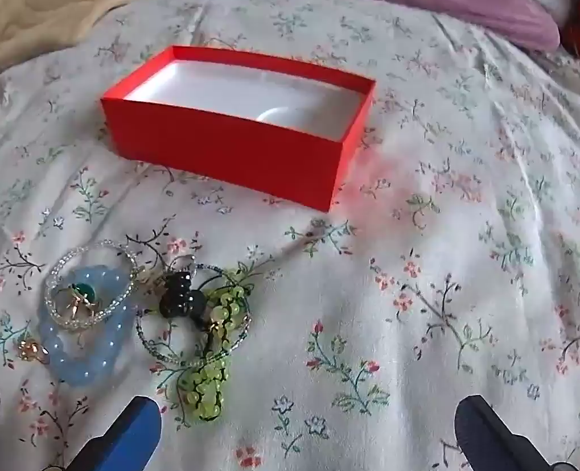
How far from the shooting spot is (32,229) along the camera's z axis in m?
0.201

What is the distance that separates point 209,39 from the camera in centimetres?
36.4

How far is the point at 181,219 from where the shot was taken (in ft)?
0.688

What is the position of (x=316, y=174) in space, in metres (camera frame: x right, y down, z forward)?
(0.015, -0.037, 0.207)

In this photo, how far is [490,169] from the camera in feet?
0.871

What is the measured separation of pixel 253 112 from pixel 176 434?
0.198 m

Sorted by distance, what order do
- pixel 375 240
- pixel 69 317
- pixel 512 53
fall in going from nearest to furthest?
pixel 69 317
pixel 375 240
pixel 512 53

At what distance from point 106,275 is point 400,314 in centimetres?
16.8

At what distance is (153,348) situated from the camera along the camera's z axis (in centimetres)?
15.8

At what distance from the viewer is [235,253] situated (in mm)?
200

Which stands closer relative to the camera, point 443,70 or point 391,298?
point 391,298

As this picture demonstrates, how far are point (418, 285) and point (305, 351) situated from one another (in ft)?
0.246

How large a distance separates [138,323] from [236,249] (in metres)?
0.070

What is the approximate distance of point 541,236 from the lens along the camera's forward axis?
0.730ft

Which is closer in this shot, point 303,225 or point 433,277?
point 433,277

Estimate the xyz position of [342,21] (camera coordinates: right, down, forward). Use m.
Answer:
(0.061, -0.282, 0.391)

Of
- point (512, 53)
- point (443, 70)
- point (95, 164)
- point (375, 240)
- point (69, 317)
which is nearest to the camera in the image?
point (69, 317)

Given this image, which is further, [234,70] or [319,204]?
[234,70]

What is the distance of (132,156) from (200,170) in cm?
6.4

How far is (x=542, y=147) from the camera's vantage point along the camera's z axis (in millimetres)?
299

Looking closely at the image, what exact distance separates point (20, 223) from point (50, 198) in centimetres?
3.0

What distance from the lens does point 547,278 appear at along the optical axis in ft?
0.649

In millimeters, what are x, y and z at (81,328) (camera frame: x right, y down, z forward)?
(-116, 46, 163)
